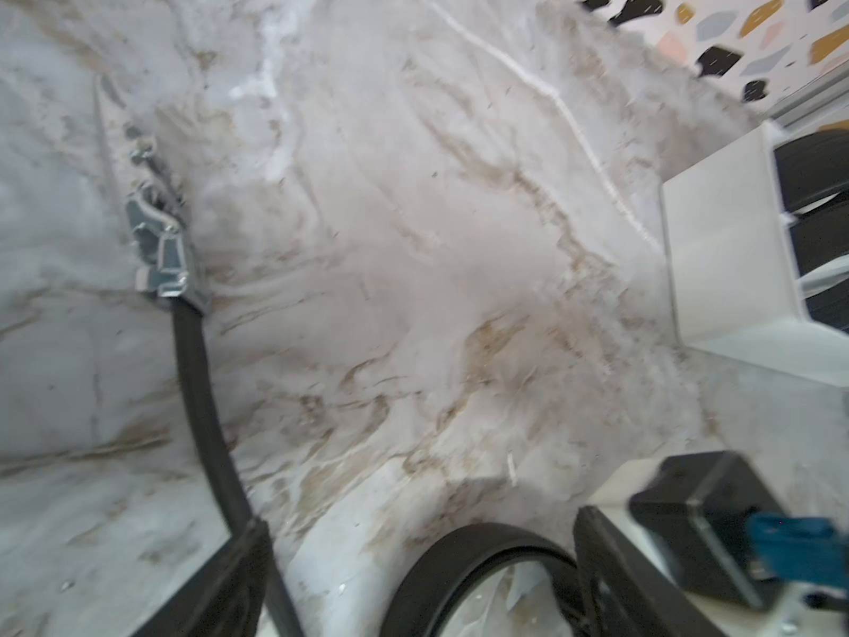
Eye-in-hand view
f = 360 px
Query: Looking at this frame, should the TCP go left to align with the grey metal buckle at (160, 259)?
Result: yes
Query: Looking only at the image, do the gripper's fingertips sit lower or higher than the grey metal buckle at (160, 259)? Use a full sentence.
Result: In the image, the gripper's fingertips appear lower than the grey metal buckle at (160, 259).
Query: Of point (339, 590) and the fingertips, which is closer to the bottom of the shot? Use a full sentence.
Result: Point (339, 590) is nearer the bottom of the shot than the fingertips.
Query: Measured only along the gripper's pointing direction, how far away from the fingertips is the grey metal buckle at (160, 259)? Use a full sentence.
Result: Along the gripper's pointing direction, the grey metal buckle at (160, 259) lies ahead of the fingertips by 77 millimeters.
